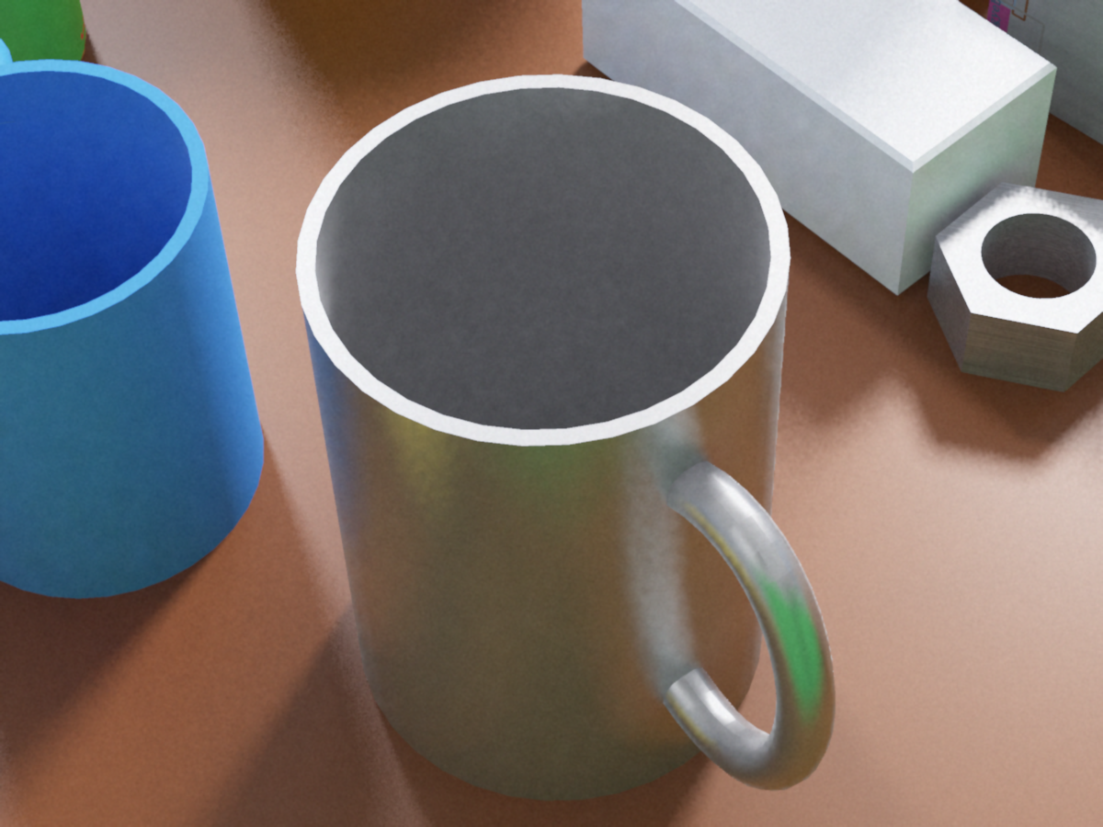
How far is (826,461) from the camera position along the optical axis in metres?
0.519

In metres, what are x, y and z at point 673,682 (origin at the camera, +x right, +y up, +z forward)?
(0.022, -0.049, 0.449)

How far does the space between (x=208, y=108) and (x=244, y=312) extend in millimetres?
65

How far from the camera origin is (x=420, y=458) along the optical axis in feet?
1.290

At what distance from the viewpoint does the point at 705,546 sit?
16.57 inches

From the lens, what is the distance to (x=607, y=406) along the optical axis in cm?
49.9

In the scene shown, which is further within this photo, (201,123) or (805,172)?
(201,123)

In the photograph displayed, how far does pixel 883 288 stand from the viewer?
54.8 centimetres

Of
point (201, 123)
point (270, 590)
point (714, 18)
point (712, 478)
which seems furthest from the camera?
point (201, 123)

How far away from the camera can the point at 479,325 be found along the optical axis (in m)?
0.477

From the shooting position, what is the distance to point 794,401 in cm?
52.9

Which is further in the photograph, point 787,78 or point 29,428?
point 787,78

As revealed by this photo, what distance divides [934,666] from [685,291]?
9.3cm

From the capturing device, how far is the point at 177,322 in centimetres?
45.7

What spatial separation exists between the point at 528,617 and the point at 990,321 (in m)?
0.146

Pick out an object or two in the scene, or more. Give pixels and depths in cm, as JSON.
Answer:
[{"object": "mug", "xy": [581, 538], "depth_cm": 40.2}]

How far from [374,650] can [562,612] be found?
0.059 metres

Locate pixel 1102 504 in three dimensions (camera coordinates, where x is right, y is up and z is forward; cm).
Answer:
(11.4, -1.9, 51.0)
